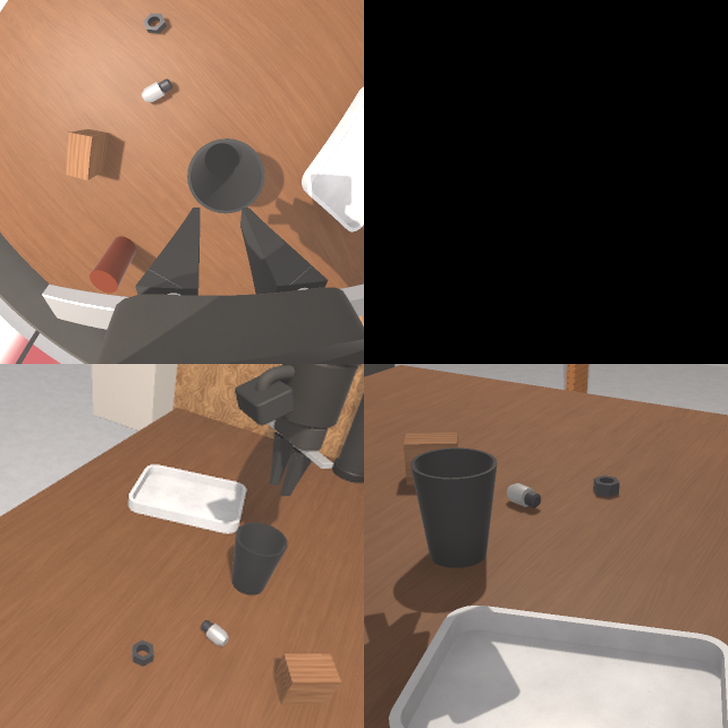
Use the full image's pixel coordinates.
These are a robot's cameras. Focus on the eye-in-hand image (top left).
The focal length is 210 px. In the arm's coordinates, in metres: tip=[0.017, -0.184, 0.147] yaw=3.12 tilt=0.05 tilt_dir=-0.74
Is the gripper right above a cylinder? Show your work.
Cylinder: pixel (113, 264)
Spot straight below the gripper: (215, 158)
Error right in the picture ≈ -0.137 m
Error up in the picture ≈ -0.132 m
Picture right, in the arm's axes = (cos(yaw), sin(yaw)) = (cos(3.12), sin(3.12)) = (-1.000, 0.022)
Picture up, in the arm's axes = (-sin(yaw), cos(yaw)) = (-0.022, -1.000)
Move = error right · picture right + error up · picture up = -0.137 · (-1.000, 0.022) + (-0.132) · (-0.022, -1.000) = (0.140, 0.129) m
Target = tip + move = (0.017, -0.184) + (0.140, 0.129) = (0.157, -0.055) m
Length of the move = √(0.140² + 0.129²) = 0.190 m
Lined up (within 0.02 m)? 0.190 ≥ 0.02, so no
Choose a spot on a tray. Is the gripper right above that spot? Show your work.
Tray: pixel (359, 159)
Spot straight below the gripper: (215, 158)
Error right in the picture ≈ 0.227 m
Error up in the picture ≈ 0.014 m
Picture right, in the arm's axes = (cos(yaw), sin(yaw)) = (cos(3.12), sin(3.12)) = (-1.000, 0.022)
Picture up, in the arm's axes = (-sin(yaw), cos(yaw)) = (-0.022, -1.000)
Move = error right · picture right + error up · picture up = 0.227 · (-1.000, 0.022) + 0.014 · (-0.022, -1.000) = (-0.227, -0.009) m
Target = tip + move = (0.017, -0.184) + (-0.227, -0.009) = (-0.210, -0.193) m
Length of the move = √((-0.227)² + (-0.009)²) = 0.227 m
Lined up (within 0.02 m)? 0.227 ≥ 0.02, so no
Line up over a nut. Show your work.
Nut: pixel (152, 19)
Spot straight below the gripper: (215, 158)
Error right in the picture ≈ -0.080 m
Error up in the picture ≈ 0.195 m
Picture right, in the arm's axes = (cos(yaw), sin(yaw)) = (cos(3.12), sin(3.12)) = (-1.000, 0.022)
Picture up, in the arm's axes = (-sin(yaw), cos(yaw)) = (-0.022, -1.000)
Move = error right · picture right + error up · picture up = -0.080 · (-1.000, 0.022) + 0.195 · (-0.022, -1.000) = (0.076, -0.197) m
Target = tip + move = (0.017, -0.184) + (0.076, -0.197) = (0.093, -0.381) m
Length of the move = √(0.076² + (-0.197)²) = 0.211 m
Already lined up (within 0.02 m)? 0.211 ≥ 0.02, so no
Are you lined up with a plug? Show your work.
Plug: pixel (156, 91)
Spot straight below the gripper: (215, 158)
Error right in the picture ≈ -0.070 m
Error up in the picture ≈ 0.088 m
Picture right, in the arm's axes = (cos(yaw), sin(yaw)) = (cos(3.12), sin(3.12)) = (-1.000, 0.022)
Picture up, in the arm's axes = (-sin(yaw), cos(yaw)) = (-0.022, -1.000)
Move = error right · picture right + error up · picture up = -0.070 · (-1.000, 0.022) + 0.088 · (-0.022, -1.000) = (0.068, -0.090) m
Target = tip + move = (0.017, -0.184) + (0.068, -0.090) = (0.085, -0.274) m
Length of the move = √(0.068² + (-0.090)²) = 0.113 m
Lined up (within 0.02 m)? 0.113 ≥ 0.02, so no
